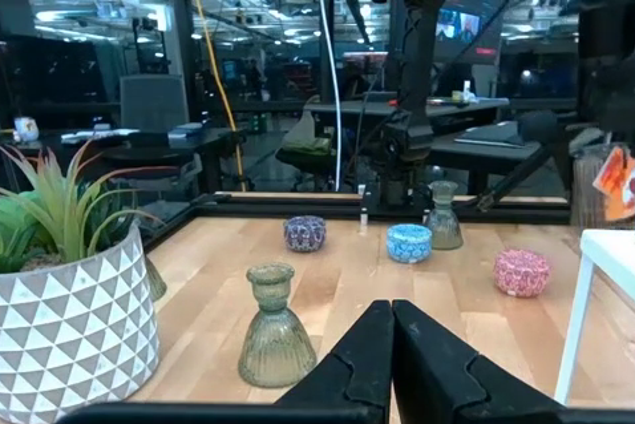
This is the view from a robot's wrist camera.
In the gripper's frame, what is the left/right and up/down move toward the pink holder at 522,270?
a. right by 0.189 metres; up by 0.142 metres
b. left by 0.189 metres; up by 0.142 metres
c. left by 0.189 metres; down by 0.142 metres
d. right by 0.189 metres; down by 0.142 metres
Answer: d
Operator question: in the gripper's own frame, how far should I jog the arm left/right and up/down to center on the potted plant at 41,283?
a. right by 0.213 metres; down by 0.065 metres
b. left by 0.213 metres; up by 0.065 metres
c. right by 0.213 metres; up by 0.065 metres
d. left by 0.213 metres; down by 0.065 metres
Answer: d
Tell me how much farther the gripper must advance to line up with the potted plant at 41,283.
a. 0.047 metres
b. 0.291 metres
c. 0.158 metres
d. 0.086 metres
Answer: c
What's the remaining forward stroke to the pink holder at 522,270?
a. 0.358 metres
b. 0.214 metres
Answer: a
